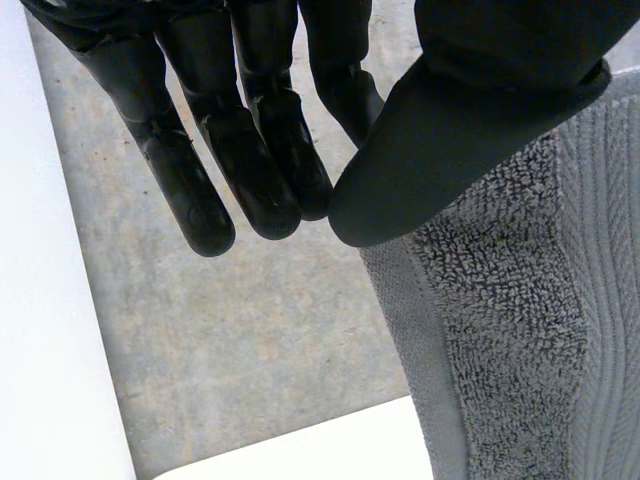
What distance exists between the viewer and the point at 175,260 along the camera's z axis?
68.0cm

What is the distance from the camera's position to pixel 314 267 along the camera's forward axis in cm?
70.3

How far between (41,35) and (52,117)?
0.149 meters

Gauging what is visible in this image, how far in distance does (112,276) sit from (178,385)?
0.716 feet

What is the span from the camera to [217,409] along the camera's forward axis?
672 mm

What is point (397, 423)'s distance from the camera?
0.611 m

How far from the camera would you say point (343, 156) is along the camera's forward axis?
0.722 m

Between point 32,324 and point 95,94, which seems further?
point 95,94

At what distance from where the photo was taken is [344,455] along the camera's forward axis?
555mm

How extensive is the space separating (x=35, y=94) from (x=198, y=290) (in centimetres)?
42.2

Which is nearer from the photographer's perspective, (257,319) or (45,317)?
(45,317)

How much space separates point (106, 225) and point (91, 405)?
11.41 inches

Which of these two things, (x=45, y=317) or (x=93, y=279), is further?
(x=93, y=279)

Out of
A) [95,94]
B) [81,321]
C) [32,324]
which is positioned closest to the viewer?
[32,324]

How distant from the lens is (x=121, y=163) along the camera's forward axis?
68.2cm

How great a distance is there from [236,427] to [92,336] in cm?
28.1

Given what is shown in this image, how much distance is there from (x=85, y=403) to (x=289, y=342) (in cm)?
31.6

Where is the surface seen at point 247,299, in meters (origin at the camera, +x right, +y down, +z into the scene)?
(-0.129, 0.098, 0.688)

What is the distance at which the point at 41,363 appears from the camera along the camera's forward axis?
0.483 m

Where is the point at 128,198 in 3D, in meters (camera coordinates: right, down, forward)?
(-0.335, -0.078, 0.679)

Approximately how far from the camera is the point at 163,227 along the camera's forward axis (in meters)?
0.682

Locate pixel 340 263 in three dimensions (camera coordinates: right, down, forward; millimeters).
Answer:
(35, 36, 708)

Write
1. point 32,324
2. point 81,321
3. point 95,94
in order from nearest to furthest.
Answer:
point 32,324, point 81,321, point 95,94
